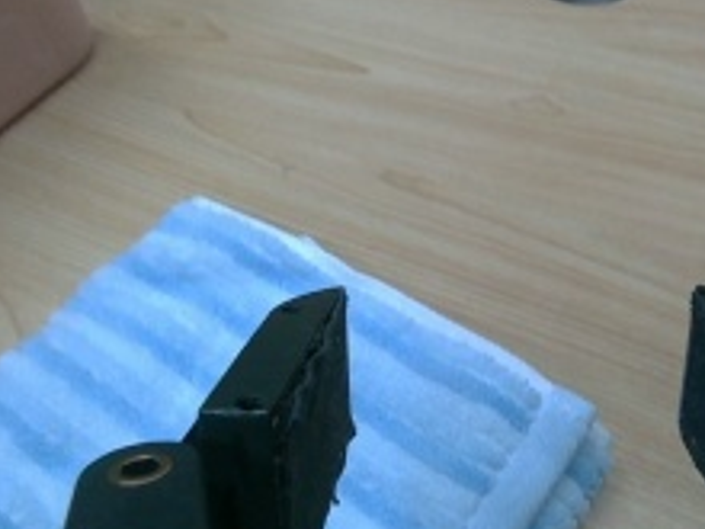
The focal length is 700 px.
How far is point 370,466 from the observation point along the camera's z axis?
0.170 m

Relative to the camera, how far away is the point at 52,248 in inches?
10.01

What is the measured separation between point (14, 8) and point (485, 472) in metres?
0.246

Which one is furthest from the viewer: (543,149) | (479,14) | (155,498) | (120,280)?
(479,14)

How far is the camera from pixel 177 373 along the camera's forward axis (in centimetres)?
19.3

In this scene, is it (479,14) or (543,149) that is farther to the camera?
(479,14)

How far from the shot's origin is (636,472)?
0.554 ft

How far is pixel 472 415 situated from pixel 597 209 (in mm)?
101

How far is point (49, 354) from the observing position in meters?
0.201

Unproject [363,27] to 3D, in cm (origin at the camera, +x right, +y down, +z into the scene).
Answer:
(0.6, -10.5, 31.5)

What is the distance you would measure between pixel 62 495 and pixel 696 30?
287 millimetres

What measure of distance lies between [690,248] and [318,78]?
16.4cm

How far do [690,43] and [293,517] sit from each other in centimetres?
27.9

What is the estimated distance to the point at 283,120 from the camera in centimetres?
28.2

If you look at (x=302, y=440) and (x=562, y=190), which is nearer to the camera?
(x=302, y=440)

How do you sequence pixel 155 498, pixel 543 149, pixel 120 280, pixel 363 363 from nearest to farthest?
pixel 155 498 < pixel 363 363 < pixel 120 280 < pixel 543 149

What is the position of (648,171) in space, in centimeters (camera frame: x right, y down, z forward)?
(10.5, -3.3, 23.5)

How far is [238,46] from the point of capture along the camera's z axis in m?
0.318

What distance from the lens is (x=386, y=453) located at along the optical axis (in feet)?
0.558

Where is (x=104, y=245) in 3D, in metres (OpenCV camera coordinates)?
(-0.083, -0.006, 0.252)

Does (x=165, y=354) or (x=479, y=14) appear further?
(x=479, y=14)

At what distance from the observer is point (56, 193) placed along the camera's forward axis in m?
0.273

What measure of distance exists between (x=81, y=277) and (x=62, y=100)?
0.101 meters
